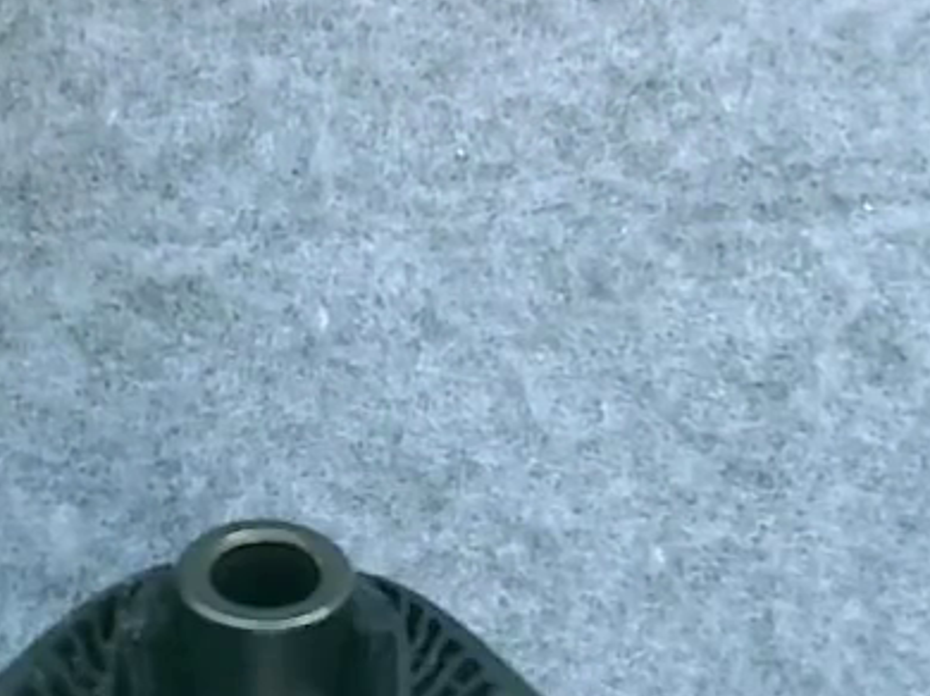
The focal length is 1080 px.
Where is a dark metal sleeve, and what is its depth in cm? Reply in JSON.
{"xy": [263, 589], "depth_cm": 12.0}
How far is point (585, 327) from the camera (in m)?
0.164
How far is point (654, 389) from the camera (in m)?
0.162
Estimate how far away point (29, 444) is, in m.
0.166
